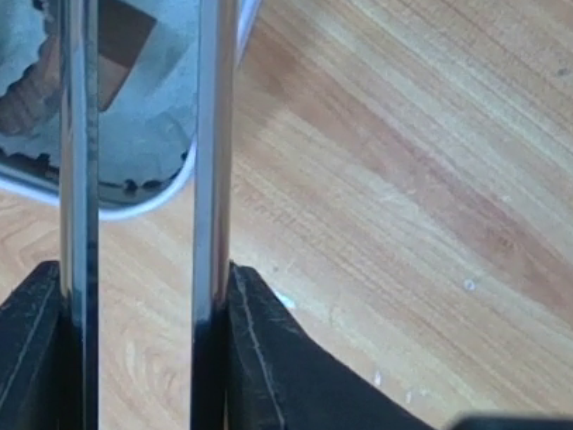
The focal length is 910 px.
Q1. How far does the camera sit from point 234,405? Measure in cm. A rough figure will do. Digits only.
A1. 10

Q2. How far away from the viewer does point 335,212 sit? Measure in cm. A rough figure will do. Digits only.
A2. 27

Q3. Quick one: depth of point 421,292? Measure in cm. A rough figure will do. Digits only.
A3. 28

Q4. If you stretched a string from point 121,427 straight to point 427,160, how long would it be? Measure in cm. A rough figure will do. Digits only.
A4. 13

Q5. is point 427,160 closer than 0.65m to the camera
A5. yes

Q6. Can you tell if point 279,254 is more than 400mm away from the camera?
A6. no

